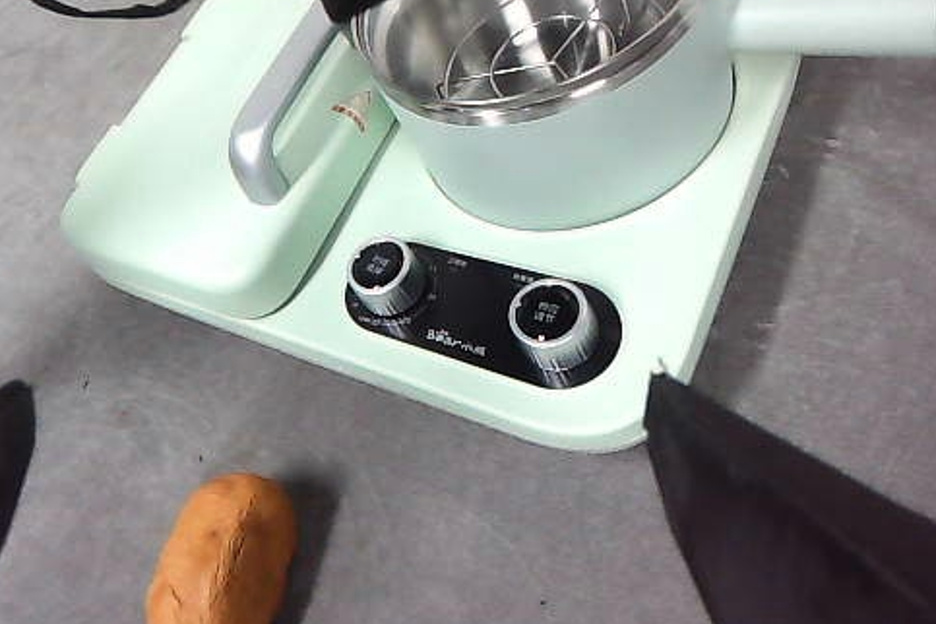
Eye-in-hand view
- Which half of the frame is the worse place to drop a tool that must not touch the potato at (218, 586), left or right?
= left
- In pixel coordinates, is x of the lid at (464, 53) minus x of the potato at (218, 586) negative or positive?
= positive
